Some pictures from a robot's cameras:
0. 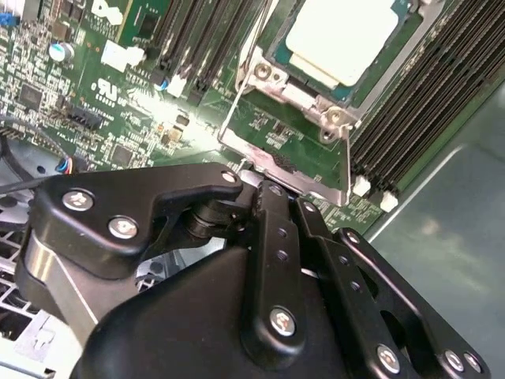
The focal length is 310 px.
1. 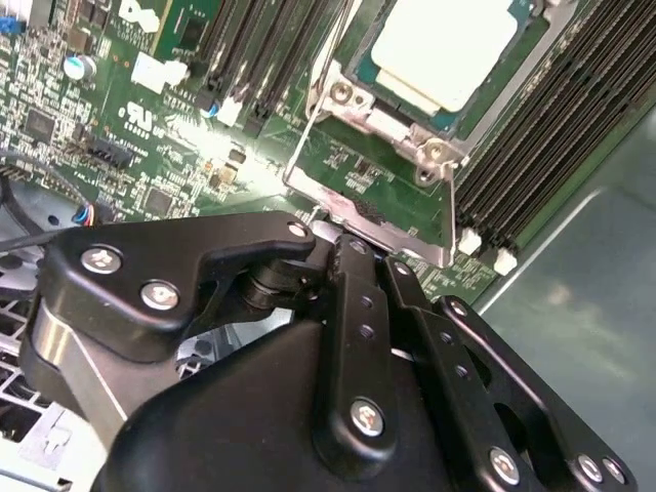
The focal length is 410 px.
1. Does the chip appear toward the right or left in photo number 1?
Left
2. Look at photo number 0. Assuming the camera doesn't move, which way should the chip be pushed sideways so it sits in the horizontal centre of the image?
Right
